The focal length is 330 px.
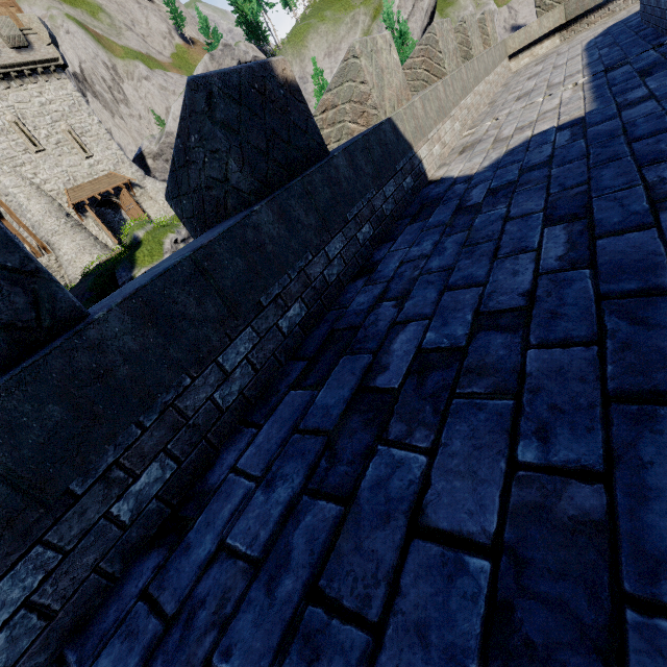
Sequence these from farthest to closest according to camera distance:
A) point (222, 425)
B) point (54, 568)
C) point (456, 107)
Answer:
point (456, 107) > point (222, 425) > point (54, 568)

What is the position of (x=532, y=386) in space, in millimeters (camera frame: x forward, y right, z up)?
(1414, 842, -223)

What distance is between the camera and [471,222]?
10.3 feet

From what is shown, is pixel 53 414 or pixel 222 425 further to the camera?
pixel 222 425

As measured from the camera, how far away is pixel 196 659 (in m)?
1.19

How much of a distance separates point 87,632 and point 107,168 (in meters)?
37.9

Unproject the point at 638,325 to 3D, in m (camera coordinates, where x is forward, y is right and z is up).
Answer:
(1.39, 1.27, 0.03)

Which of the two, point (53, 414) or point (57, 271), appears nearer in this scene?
point (53, 414)

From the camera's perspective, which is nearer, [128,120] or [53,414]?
[53,414]

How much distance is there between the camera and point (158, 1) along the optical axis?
196 feet

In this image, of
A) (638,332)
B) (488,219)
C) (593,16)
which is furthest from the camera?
(593,16)

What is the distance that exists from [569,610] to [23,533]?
2015 mm

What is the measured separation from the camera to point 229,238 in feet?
7.59

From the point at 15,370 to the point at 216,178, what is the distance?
220cm

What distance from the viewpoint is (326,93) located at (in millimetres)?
4910

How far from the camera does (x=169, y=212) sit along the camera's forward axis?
32.8 meters

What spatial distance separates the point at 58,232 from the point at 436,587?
3502 cm

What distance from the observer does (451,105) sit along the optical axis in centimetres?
630

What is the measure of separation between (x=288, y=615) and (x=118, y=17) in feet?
271

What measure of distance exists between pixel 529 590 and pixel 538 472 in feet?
1.18

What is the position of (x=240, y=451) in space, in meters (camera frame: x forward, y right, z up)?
(2.03, -0.57, -0.72)

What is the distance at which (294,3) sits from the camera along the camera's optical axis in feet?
148

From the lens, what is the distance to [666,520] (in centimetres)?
89
